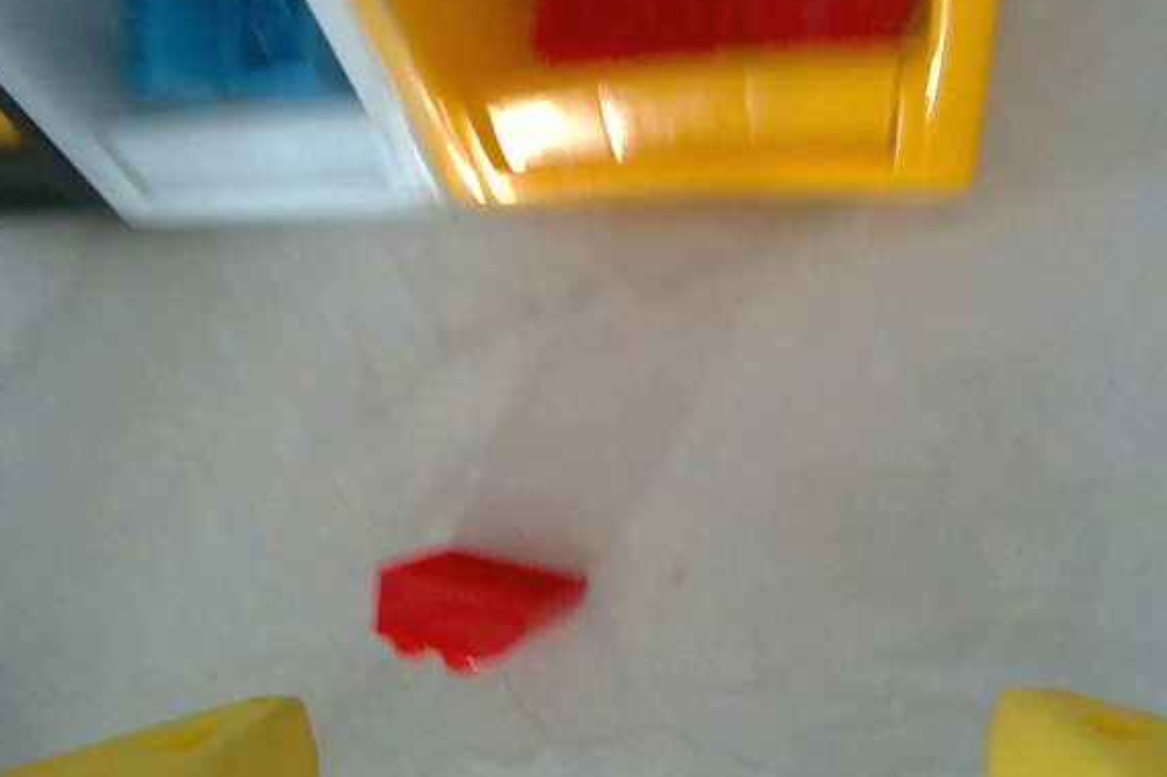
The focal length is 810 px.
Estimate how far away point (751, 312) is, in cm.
20.3
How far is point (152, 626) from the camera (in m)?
0.292
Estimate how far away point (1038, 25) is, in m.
0.176
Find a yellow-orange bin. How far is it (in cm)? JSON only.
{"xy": [805, 119], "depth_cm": 15.9}
